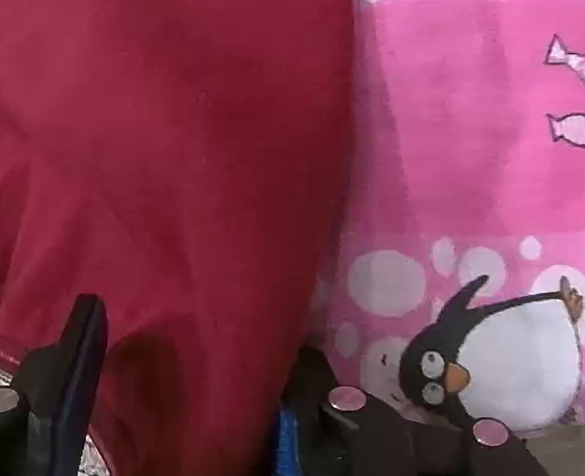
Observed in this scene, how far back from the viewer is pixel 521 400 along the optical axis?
0.108m

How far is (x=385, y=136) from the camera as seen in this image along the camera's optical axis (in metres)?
0.130

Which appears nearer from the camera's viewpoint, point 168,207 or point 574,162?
point 574,162

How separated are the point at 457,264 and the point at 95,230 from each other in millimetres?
127

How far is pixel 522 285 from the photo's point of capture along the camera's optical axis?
11.4 centimetres

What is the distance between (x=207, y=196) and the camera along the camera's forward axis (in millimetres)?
128

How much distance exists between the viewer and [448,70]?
128 mm

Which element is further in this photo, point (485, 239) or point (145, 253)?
point (145, 253)

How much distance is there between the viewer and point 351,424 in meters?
0.083

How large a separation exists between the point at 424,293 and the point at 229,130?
0.225 ft

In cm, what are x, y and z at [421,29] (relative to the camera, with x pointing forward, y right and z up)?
(13.2, 4.1, 5.9)

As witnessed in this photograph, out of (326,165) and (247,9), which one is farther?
(247,9)

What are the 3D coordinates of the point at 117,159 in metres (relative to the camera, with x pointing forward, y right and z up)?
(0.152, -0.057, 0.026)

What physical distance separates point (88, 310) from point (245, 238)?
0.138ft

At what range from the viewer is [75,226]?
174mm

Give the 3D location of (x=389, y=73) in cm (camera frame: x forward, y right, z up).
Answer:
(13.3, 2.9, 4.6)

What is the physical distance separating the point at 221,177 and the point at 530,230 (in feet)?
0.273

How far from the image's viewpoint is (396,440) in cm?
7.9

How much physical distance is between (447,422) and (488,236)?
4.7cm

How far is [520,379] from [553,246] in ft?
0.109

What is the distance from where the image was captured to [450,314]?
0.118m
